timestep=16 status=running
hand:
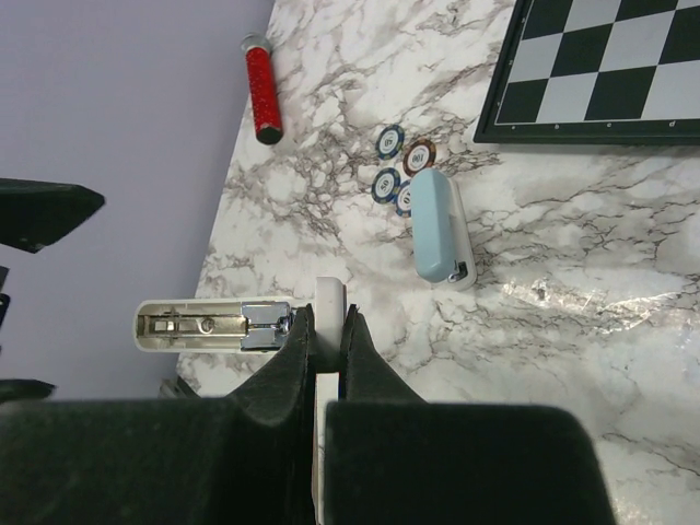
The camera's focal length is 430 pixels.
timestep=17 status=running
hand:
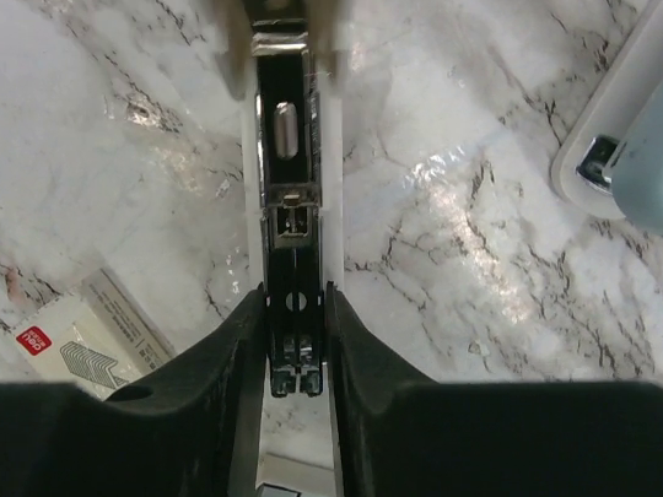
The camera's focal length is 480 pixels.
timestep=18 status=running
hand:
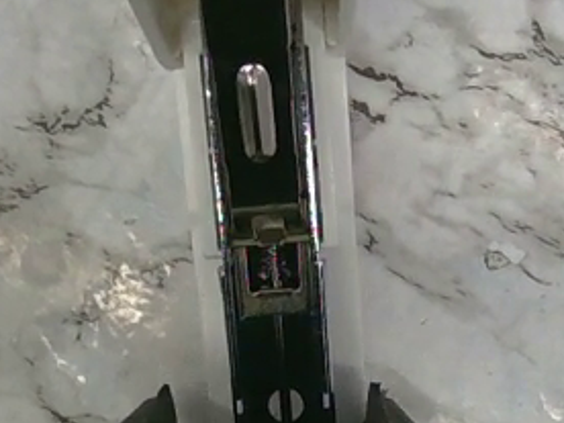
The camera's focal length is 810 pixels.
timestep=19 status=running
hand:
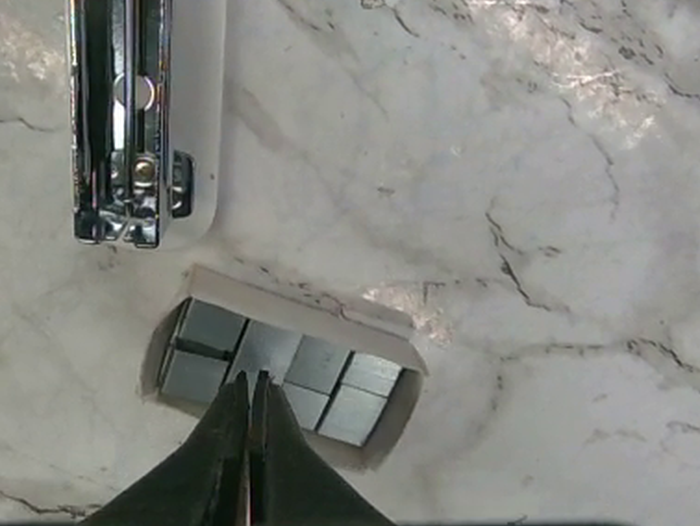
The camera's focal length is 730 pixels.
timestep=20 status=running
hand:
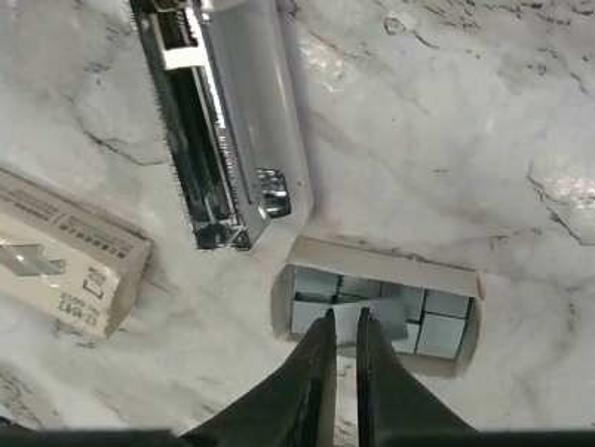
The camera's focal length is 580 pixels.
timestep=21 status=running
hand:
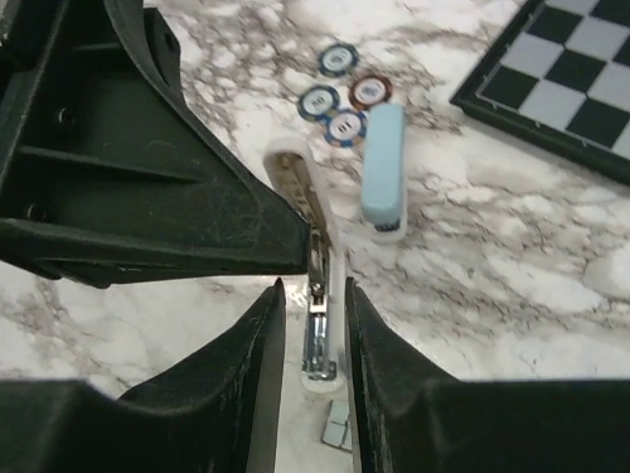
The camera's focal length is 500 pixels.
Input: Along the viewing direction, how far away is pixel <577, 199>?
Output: ~0.348 m
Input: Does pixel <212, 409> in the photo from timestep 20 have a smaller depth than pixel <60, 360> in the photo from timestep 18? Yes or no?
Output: no
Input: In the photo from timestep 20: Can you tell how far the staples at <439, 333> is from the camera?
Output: ~0.161 m
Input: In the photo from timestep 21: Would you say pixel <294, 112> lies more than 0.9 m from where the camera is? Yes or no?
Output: no
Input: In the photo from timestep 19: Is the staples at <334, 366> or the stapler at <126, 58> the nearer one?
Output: the stapler
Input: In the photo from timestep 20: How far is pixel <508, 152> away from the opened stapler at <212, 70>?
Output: ~0.074 m
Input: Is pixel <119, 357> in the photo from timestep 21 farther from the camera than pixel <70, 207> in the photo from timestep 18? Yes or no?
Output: yes
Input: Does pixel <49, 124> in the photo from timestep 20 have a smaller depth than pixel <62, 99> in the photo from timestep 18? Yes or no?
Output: no
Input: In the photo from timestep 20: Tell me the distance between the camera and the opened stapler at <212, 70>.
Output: ~0.128 m
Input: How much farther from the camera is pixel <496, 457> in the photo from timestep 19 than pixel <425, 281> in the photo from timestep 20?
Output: 0.032 m
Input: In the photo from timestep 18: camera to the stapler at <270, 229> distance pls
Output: ~0.123 m
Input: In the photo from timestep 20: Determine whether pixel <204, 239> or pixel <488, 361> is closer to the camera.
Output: pixel <204, 239>
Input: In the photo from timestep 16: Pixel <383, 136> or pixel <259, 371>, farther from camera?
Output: pixel <383, 136>
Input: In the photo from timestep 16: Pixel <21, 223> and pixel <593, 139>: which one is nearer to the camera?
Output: pixel <21, 223>
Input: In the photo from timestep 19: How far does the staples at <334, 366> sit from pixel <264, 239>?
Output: ~0.032 m
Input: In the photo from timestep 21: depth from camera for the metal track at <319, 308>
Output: ~0.341 m
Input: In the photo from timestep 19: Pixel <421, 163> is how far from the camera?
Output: ~0.155 m
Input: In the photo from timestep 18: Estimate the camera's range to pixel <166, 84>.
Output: ~0.151 m
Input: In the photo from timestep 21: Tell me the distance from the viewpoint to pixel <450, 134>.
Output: ~0.399 m
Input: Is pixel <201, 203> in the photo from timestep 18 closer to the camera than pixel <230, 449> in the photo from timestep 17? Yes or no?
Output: no
